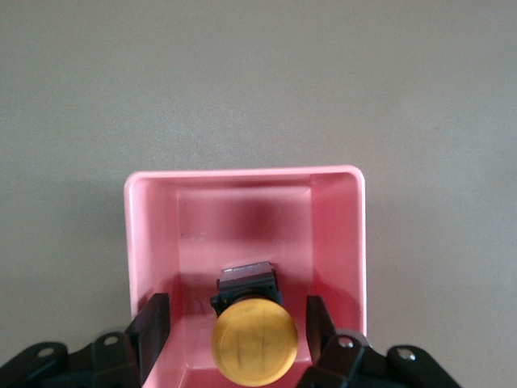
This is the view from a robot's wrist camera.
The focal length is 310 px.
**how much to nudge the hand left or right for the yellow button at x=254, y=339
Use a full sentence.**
The lateral shift required before the jaws line up with the yellow button at x=254, y=339 is 0.8 centimeters to the right.

